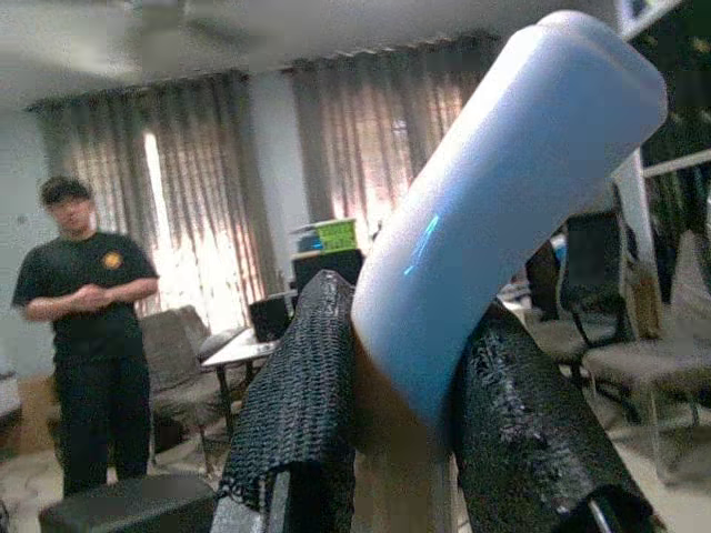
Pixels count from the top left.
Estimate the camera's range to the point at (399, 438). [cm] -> 7.8 centimeters
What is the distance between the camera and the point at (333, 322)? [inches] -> 3.0 inches
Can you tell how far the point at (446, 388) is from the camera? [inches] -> 2.9 inches
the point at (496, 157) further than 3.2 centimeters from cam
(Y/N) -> Y
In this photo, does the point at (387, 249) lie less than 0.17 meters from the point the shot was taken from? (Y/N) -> Y
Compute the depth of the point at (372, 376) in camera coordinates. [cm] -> 7.5 centimeters
